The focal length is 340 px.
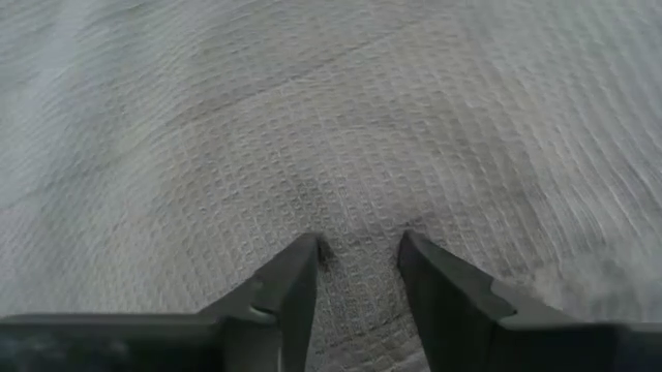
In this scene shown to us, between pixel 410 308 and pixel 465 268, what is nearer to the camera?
pixel 465 268

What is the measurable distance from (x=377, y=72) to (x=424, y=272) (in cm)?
6.6

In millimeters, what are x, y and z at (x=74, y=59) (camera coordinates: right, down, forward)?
(-100, -50, 129)

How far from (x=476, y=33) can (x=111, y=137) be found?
0.14 m

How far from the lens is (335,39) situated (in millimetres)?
116

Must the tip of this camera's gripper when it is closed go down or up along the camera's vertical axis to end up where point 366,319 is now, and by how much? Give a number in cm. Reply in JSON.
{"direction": "down", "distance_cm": 2.3}

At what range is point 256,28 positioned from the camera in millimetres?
121

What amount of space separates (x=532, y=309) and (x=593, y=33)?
9.2cm

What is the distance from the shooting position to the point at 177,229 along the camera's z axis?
11.5 cm

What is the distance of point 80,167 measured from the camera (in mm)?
125

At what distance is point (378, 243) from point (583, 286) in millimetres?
61

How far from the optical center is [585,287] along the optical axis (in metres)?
0.10

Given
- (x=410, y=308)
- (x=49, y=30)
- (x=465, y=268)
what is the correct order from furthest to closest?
(x=49, y=30), (x=410, y=308), (x=465, y=268)

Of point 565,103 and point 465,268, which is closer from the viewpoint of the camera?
point 465,268

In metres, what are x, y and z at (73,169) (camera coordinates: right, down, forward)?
(-0.097, -0.007, 0.125)

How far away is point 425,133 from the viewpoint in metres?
0.11

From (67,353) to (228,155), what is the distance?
85 mm

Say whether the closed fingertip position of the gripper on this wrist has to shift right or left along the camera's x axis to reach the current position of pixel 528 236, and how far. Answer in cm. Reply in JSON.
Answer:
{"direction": "right", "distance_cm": 4.8}

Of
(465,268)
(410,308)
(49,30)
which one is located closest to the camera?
(465,268)

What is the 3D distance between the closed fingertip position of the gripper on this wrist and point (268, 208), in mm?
34

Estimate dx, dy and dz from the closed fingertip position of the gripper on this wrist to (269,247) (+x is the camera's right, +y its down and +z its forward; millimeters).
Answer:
(-31, 1, 2)

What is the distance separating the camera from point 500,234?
101 mm

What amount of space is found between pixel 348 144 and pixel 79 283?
110mm

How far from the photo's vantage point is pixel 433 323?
84mm

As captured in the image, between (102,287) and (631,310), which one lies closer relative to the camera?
(631,310)

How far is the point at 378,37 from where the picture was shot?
0.11 meters

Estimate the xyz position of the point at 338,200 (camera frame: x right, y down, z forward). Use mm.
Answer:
(2, 4, 107)
